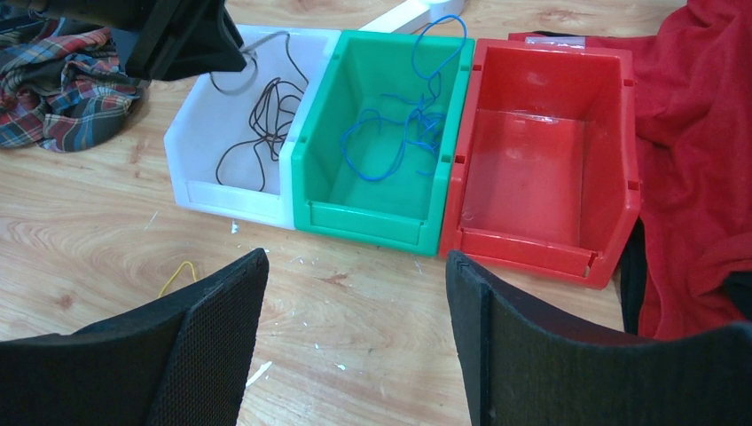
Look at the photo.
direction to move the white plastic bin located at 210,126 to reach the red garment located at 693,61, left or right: right
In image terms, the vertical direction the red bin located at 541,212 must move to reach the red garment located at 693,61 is up.
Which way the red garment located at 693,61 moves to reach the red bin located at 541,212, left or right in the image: left.
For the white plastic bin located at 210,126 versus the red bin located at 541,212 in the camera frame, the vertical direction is up.
